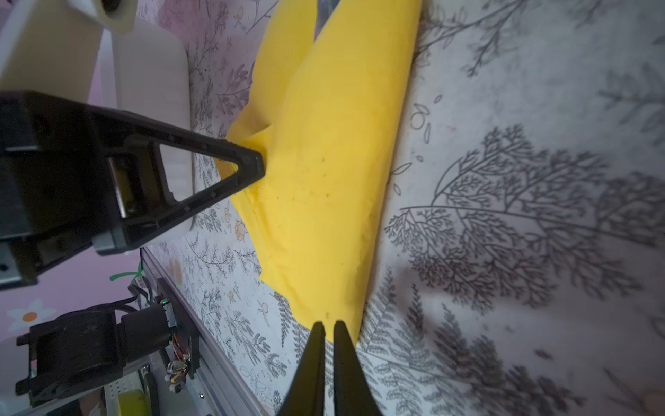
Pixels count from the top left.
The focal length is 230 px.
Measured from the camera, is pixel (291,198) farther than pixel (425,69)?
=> yes
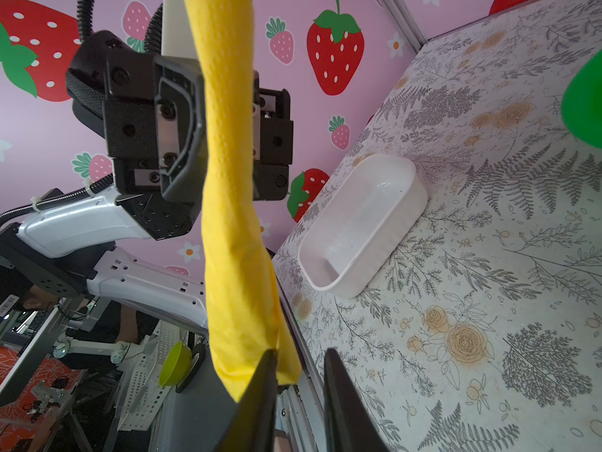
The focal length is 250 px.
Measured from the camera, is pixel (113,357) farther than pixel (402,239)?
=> yes
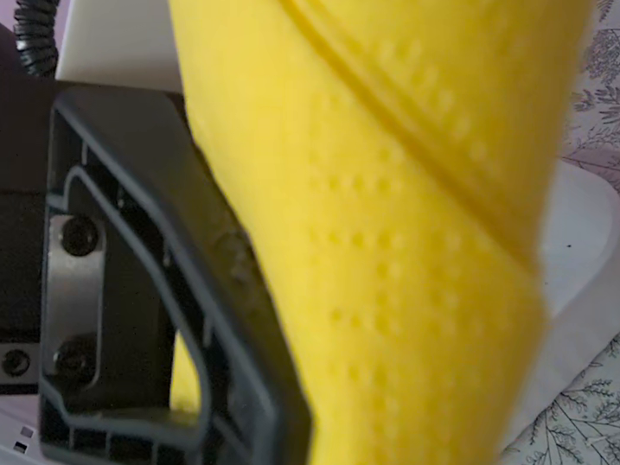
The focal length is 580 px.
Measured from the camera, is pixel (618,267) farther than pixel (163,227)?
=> yes
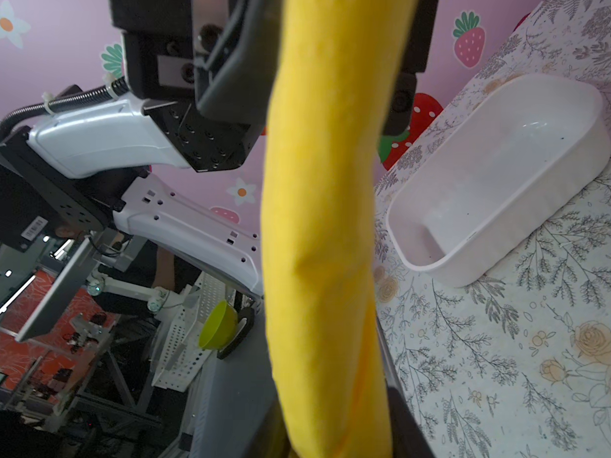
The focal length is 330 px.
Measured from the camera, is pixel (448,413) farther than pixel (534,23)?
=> no
